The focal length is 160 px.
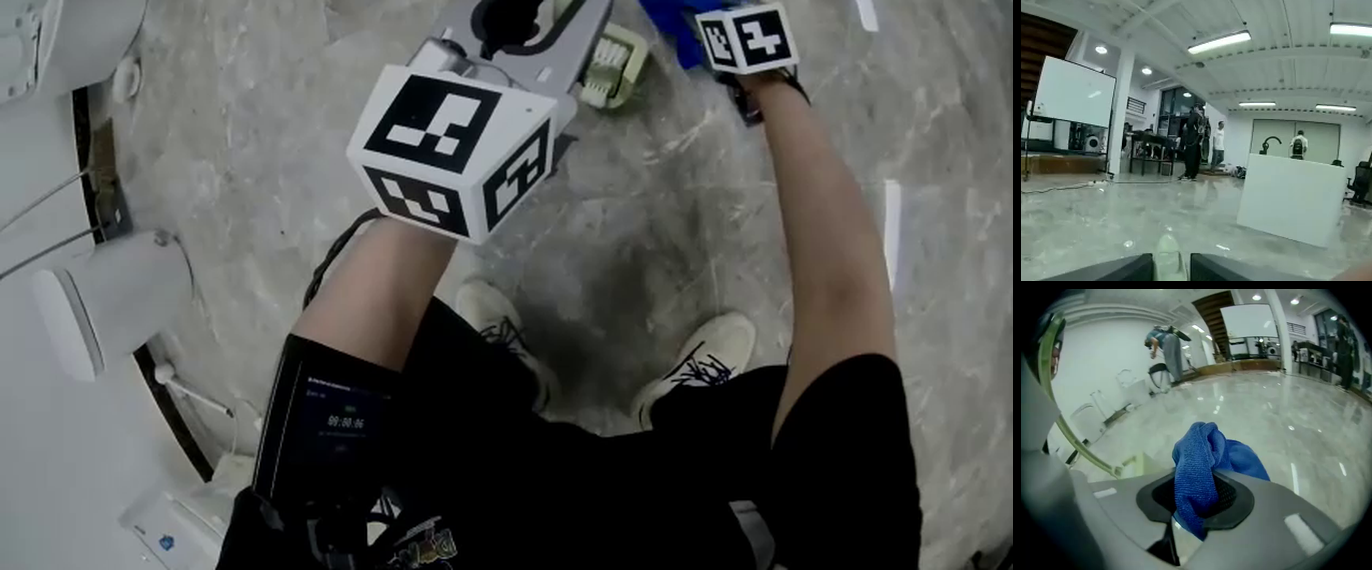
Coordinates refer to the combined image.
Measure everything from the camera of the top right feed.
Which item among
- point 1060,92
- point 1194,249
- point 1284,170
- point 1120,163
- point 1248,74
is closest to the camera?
point 1194,249

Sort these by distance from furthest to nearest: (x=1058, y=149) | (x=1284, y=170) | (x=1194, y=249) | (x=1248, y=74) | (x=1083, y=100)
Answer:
(x=1248, y=74) → (x=1058, y=149) → (x=1083, y=100) → (x=1284, y=170) → (x=1194, y=249)

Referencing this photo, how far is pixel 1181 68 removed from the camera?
14.844 ft

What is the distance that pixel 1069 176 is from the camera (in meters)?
1.92

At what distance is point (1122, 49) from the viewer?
3134 mm

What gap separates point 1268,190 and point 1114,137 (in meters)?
2.79

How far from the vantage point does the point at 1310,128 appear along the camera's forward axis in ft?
19.73

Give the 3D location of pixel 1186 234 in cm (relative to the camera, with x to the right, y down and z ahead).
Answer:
(-4.6, 56.9, 87.1)

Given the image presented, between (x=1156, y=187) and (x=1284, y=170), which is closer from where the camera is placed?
(x=1284, y=170)

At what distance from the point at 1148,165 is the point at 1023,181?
110.05 inches

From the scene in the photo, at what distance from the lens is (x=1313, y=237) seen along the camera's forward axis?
91.2 centimetres

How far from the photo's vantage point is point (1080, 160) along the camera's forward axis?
2323mm

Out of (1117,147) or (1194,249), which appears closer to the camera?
(1194,249)

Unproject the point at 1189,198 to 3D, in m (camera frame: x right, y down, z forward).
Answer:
(-0.065, 0.686, 1.814)

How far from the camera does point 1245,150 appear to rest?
665.0 cm

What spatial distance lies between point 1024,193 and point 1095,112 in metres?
1.69

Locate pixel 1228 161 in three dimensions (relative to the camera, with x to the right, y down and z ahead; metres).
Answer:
(1.403, 0.877, 6.987)

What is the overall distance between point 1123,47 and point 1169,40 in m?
0.98

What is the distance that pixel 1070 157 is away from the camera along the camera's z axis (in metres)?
2.18

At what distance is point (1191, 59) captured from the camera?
13.597 feet

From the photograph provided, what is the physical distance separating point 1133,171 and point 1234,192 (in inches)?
89.02

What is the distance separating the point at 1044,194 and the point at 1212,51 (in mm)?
4118

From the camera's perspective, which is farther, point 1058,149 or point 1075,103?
point 1058,149
